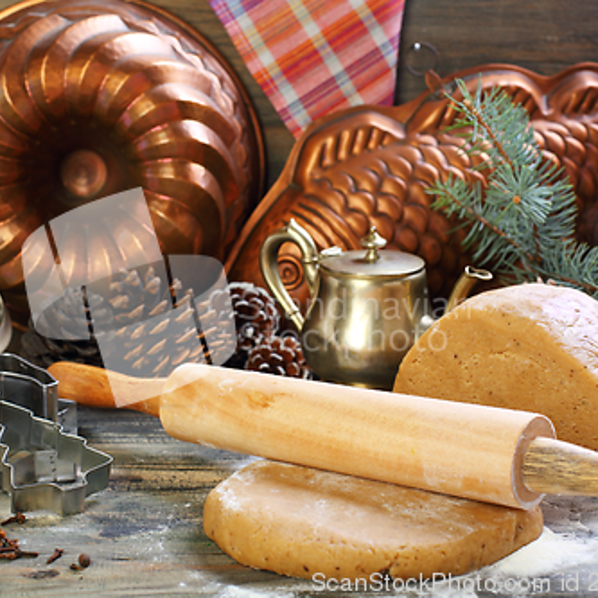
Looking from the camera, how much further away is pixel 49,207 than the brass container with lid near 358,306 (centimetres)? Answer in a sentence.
Compared with the brass container with lid near 358,306, pixel 49,207 is farther from the lens by 10.9 centimetres.
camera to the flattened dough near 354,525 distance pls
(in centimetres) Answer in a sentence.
Seen from the camera, the flattened dough near 354,525 lies at a depth of 51.1 centimetres.
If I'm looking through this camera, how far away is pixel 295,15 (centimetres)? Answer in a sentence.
From where the picture was taken, pixel 295,15 is about 80.2 centimetres away.
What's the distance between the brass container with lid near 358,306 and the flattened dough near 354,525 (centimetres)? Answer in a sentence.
The actual distance between the brass container with lid near 358,306 and the flattened dough near 354,525 is close to 18.1 centimetres.
